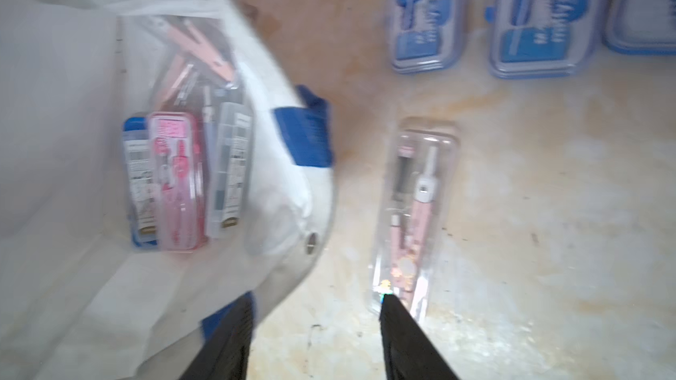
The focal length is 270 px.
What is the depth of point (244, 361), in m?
0.090
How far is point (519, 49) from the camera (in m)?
0.161
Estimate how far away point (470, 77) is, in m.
0.188
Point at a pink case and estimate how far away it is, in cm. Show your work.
Pixel: (176, 150)
Endpoints: (171, 112), (184, 251)
Apparent size = sqrt((184 - 171)**2 + (251 - 112)**2) = 140 px
Physical size ~ 15.0 cm
Depth = focal length * physical size / apparent size = 270 * 15.0 / 140 = 28.9 cm
